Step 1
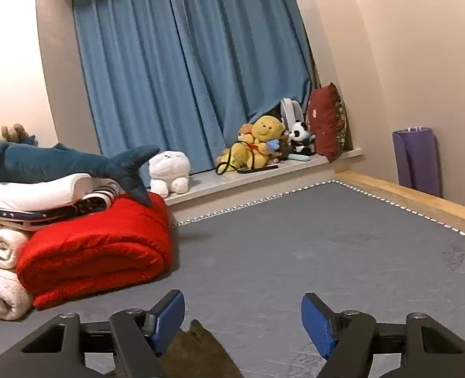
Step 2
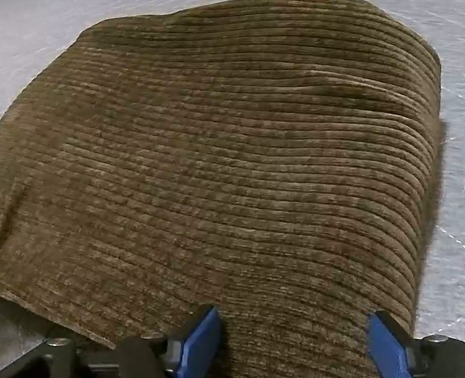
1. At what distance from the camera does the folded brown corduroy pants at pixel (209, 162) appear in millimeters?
Approximately 227 mm.
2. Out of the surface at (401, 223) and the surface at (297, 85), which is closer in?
The surface at (401, 223).
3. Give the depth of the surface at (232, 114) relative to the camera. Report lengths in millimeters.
Approximately 247 mm.
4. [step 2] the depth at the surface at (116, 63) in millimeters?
Approximately 303 mm.
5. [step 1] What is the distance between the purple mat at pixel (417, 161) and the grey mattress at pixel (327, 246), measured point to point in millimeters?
Approximately 648 mm.
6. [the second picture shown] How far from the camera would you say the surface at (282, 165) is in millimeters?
Approximately 210 mm.
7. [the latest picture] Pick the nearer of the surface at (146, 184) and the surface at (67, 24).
The surface at (146, 184).
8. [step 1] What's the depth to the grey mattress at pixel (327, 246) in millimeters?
Approximately 837 mm.
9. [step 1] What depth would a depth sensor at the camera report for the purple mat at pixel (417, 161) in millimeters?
Approximately 1115 mm.
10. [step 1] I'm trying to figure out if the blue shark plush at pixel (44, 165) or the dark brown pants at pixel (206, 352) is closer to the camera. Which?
The dark brown pants.
